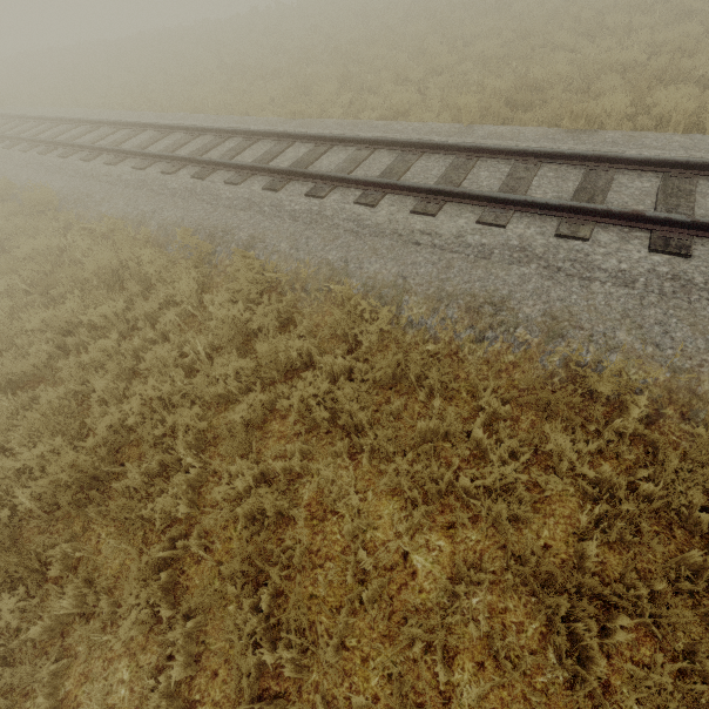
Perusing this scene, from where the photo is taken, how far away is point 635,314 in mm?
4259

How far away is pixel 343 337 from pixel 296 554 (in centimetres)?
277

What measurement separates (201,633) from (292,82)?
15007 millimetres

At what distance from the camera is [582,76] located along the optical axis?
929 centimetres

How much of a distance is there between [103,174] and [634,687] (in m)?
13.0

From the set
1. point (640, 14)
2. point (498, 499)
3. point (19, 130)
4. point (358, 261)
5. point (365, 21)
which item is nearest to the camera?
point (498, 499)

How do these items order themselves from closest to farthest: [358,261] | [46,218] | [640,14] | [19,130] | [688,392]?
[688,392] → [358,261] → [46,218] → [640,14] → [19,130]

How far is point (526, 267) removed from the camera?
5.03 metres

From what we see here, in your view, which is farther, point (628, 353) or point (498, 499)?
point (628, 353)

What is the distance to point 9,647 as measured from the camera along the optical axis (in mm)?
3533

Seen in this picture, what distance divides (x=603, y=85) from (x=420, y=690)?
12.0 metres

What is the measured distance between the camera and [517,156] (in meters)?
6.47

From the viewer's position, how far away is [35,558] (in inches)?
154

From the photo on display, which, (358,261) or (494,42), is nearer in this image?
(358,261)

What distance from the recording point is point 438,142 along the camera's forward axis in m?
6.98

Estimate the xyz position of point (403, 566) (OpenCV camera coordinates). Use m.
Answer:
(0.46, 1.99, 3.55)

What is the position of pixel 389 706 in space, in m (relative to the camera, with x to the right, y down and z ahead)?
(0.27, 2.75, 2.97)

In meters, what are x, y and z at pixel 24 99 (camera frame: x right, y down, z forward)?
(-16.14, -12.47, 18.28)

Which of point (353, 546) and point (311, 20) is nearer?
point (353, 546)

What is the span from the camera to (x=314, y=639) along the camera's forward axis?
10.9 feet

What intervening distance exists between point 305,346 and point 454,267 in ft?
7.77

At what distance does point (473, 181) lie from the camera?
20.9 ft

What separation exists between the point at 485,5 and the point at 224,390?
20.6 m
